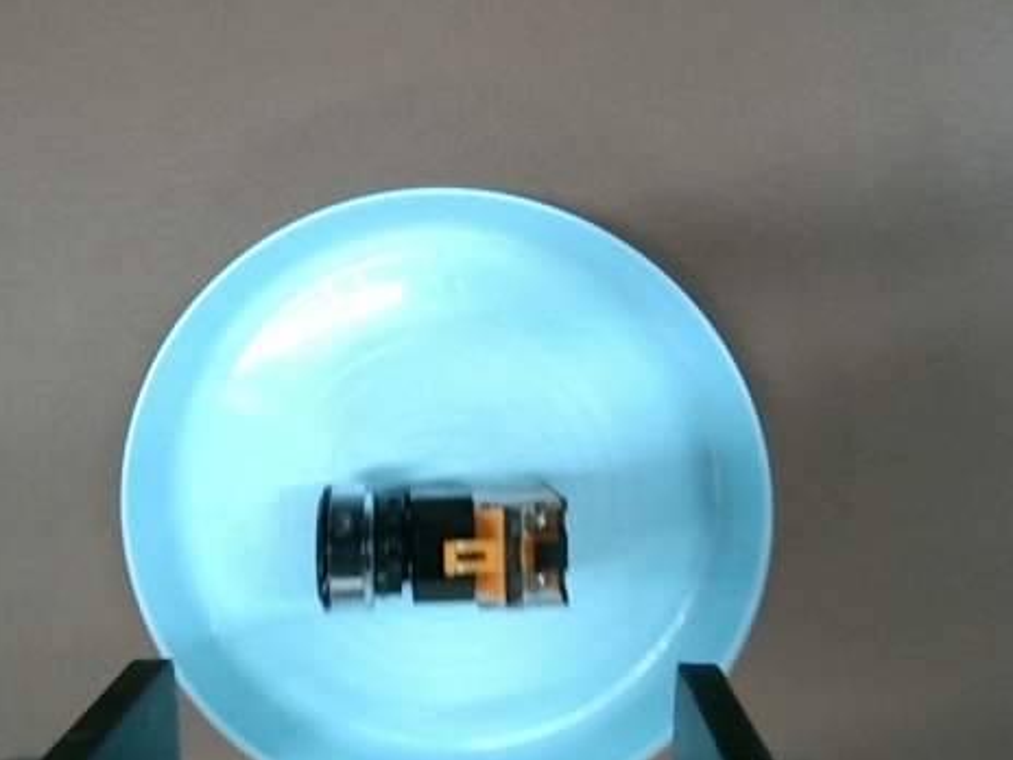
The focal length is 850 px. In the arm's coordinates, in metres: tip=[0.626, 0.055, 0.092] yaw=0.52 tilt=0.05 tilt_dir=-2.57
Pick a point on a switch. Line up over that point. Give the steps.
Switch: pixel (442, 547)
Going straight down, the gripper lands at: (451, 604)
Offset right in the picture ~ -0.002 m
Offset up in the picture ~ 0.015 m
Picture right, in the arm's axes = (cos(yaw), sin(yaw)) = (cos(0.52), sin(0.52)) = (0.868, 0.497)
Picture up, in the arm's axes = (-sin(yaw), cos(yaw)) = (-0.497, 0.868)
Move = offset right * picture right + offset up * picture up = -0.002 * (0.868, 0.497) + 0.015 * (-0.497, 0.868) = (-0.009, 0.012) m
Goal = tip + move = (0.626, 0.055) + (-0.009, 0.012) = (0.617, 0.067) m
Length of the move = sqrt((-0.009)**2 + 0.012**2) = 0.015 m
Lined up to begin with (within 0.02 m)? 0.015 < 0.02, so yes
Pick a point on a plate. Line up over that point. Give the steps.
Plate: pixel (426, 293)
Going straight down, the gripper lands at: (451, 604)
Offset right in the picture ~ -0.007 m
Offset up in the picture ~ 0.081 m
Picture right, in the arm's axes = (cos(yaw), sin(yaw)) = (cos(0.52), sin(0.52)) = (0.868, 0.497)
Picture up, in the arm's axes = (-sin(yaw), cos(yaw)) = (-0.497, 0.868)
Move = offset right * picture right + offset up * picture up = -0.007 * (0.868, 0.497) + 0.081 * (-0.497, 0.868) = (-0.046, 0.067) m
Goal = tip + move = (0.626, 0.055) + (-0.046, 0.067) = (0.580, 0.122) m
Length of the move = sqrt((-0.046)**2 + 0.067**2) = 0.081 m
Lined up to begin with (within 0.02 m)? 0.081 >= 0.02, so no
